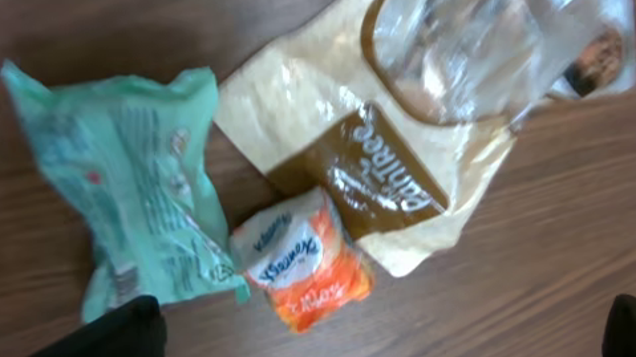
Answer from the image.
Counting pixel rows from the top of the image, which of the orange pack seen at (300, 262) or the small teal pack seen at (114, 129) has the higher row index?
the orange pack
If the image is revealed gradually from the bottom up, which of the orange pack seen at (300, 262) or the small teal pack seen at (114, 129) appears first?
the orange pack
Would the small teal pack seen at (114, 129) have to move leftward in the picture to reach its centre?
no
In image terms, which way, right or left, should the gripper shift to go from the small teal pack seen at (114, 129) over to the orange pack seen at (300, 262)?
right
